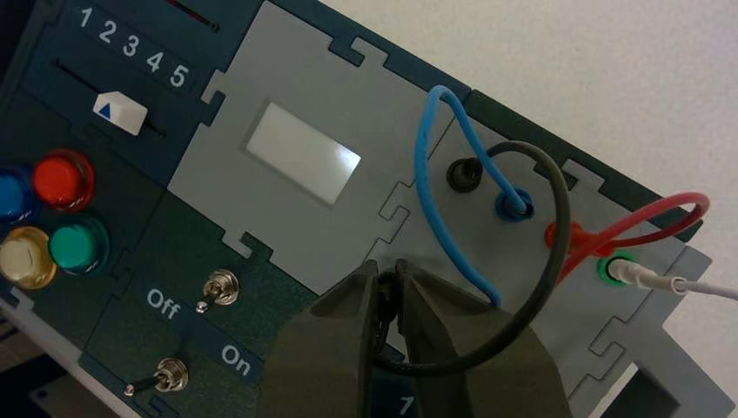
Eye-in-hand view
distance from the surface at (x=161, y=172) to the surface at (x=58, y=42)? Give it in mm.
86 mm
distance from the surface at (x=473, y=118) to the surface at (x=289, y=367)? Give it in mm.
118 mm
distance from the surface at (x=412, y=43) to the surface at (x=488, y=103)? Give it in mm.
110 mm
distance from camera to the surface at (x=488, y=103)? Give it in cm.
14.7 cm
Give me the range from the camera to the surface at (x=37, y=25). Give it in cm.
18.5 cm
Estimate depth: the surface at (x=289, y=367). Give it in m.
0.070 m
